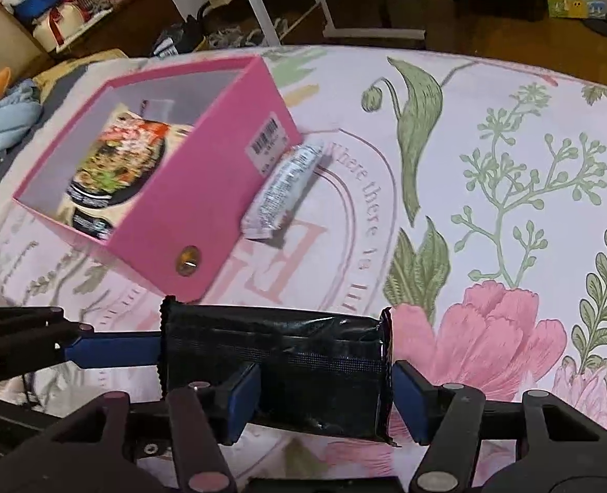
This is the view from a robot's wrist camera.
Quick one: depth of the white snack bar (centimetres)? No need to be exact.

It's 33 cm away.

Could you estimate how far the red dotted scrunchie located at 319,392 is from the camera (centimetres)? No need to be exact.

I can't tell, because I don't see any red dotted scrunchie.

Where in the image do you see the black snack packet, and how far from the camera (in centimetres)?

274,370, 15 cm

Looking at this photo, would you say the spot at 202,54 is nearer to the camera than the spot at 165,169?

no

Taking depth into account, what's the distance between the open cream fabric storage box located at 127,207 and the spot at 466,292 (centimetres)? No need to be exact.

I'd need a view that shows the open cream fabric storage box, and this one doesn't.

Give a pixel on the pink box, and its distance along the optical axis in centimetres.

224,193, 31 cm

